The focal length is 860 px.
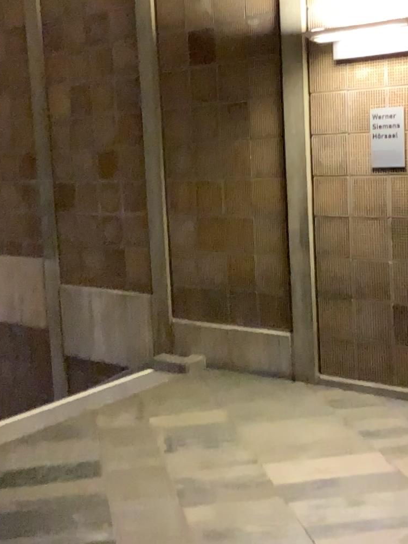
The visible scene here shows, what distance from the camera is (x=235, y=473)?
4.15 m

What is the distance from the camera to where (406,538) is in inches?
135

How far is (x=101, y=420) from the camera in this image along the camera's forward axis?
497 cm

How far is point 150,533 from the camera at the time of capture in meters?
3.56

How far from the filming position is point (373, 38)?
194 inches

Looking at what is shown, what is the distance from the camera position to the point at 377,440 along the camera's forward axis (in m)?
4.49
